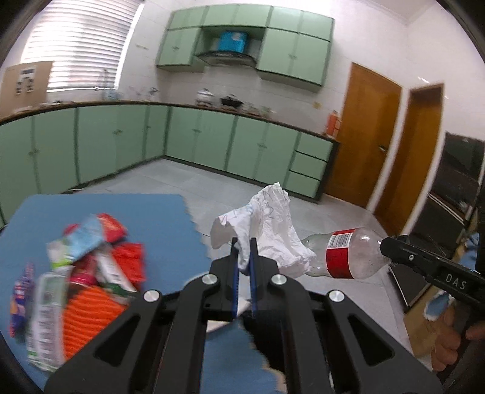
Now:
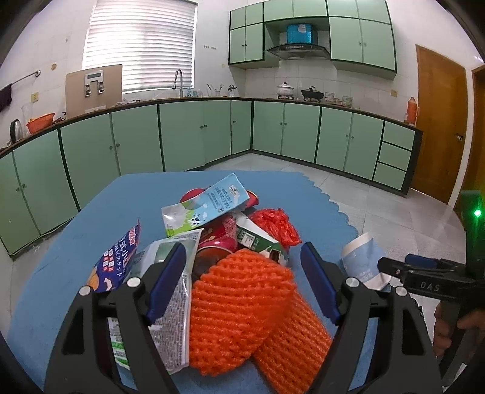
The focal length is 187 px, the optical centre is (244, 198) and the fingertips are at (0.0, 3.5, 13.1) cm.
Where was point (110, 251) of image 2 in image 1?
[18, 282]
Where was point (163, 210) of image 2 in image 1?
[48, 245]
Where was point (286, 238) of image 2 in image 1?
[130, 275]
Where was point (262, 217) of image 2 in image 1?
[121, 253]
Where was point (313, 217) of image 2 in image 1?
[175, 247]
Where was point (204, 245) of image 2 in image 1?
[70, 282]
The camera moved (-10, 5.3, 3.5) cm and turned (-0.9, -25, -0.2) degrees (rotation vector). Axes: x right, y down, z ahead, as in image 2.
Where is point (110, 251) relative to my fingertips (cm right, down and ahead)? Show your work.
Same point in image 1: (18, 282)
Lens distortion: too large to triangulate
Estimated depth: about 17.4 cm
Right of the camera: about -16.1 cm
Down from the camera: about 6.4 cm
Offset = (right, down, depth) - fingertips = (-16.1, 6.4, 17.4) - (0.0, 3.5, 13.1) = (-16.1, 2.9, 4.3) cm
Between the fingers? no
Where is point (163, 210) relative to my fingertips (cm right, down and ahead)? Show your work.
Same point in image 1: (48, 245)
Lens distortion: too large to triangulate
Estimated depth: about 23.7 cm
Right of the camera: about -11.1 cm
Down from the camera: about 1.6 cm
Offset = (right, down, depth) - fingertips = (-11.1, 1.6, 23.7) - (0.0, 3.5, 13.1) = (-11.1, -1.9, 10.6) cm
Between the fingers? no
